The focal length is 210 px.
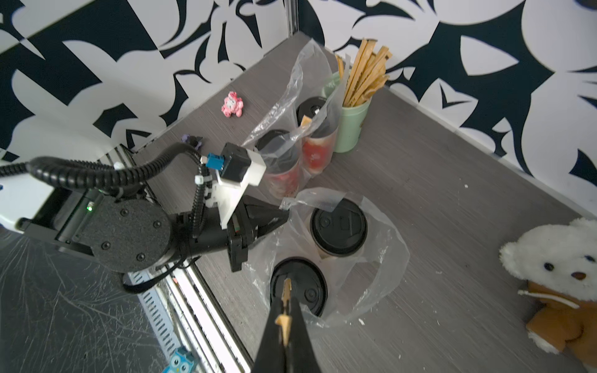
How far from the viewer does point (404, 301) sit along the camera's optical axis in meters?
0.425

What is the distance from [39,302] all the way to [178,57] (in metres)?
0.693

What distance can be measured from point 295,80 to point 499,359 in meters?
0.579

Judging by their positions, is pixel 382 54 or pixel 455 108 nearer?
pixel 382 54

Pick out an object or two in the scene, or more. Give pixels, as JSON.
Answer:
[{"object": "red-sleeved cup", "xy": [308, 286]}]

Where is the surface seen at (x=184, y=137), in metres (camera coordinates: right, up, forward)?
(-0.301, 0.139, 0.616)

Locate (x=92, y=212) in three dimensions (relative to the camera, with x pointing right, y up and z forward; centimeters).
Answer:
(-17.3, -2.0, 18.6)

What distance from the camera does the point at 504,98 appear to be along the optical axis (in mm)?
463

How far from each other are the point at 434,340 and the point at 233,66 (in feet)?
2.968

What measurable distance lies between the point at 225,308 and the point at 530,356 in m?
0.574

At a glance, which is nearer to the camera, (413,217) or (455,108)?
(413,217)

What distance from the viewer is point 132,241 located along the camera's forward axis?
0.604 ft

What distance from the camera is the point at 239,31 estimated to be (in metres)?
0.696

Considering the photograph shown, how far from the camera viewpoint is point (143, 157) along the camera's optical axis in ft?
2.100

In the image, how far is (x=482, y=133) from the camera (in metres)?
0.537

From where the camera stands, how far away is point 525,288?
40.9 centimetres

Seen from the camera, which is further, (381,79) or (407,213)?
(407,213)

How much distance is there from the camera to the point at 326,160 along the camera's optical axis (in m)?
0.506
